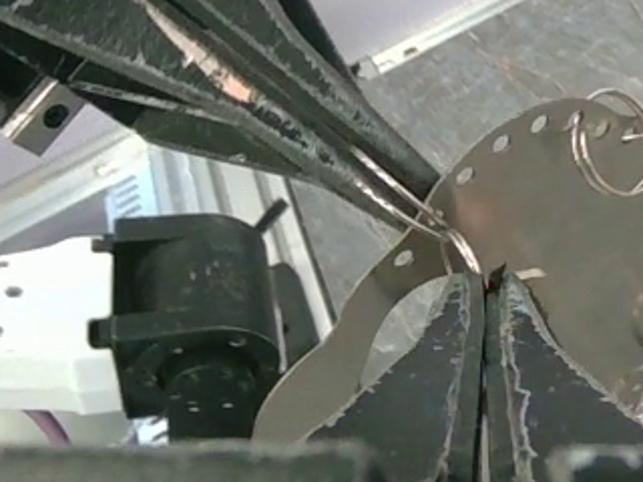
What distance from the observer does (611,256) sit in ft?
0.551

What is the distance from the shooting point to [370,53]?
709 mm

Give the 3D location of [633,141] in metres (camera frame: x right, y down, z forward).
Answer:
(0.063, -0.020, 0.168)

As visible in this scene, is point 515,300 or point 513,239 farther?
point 513,239

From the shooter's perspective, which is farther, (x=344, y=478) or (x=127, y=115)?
(x=127, y=115)

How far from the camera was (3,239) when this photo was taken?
2.276 feet

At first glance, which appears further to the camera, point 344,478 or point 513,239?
point 513,239

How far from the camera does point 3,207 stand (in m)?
0.715

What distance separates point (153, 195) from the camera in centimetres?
65.0

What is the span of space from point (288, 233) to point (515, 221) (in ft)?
1.356

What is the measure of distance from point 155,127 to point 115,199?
1.568 ft

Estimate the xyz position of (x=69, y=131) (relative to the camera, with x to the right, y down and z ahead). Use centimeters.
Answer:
(-18.5, -8.4, 70.3)

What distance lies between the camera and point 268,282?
16.02 inches

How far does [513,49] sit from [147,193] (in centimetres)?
27.9

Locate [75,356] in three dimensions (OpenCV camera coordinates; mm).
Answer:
(-93, 44, 368)

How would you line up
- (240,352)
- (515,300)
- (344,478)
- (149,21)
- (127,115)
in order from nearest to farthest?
1. (344,478)
2. (515,300)
3. (149,21)
4. (127,115)
5. (240,352)

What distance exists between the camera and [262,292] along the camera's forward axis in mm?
396

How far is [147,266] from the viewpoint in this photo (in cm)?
39.3

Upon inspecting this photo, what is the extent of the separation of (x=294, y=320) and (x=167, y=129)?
33.1 centimetres

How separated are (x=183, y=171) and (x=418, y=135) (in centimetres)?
17.8

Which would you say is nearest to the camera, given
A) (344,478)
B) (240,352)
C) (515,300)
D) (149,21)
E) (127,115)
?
(344,478)

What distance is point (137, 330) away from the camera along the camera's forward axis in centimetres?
36.7

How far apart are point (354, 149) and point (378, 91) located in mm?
469
